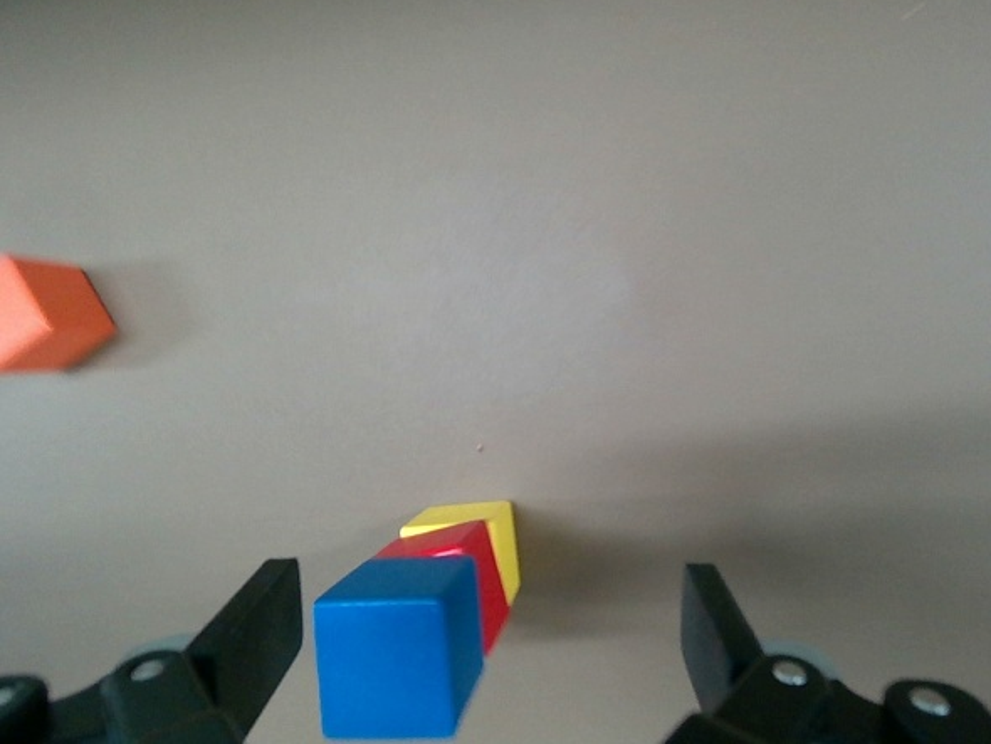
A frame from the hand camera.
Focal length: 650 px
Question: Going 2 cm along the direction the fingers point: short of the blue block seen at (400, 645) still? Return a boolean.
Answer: true

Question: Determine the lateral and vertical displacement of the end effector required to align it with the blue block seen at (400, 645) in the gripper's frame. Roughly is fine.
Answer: Go 3 cm left and 4 cm down.

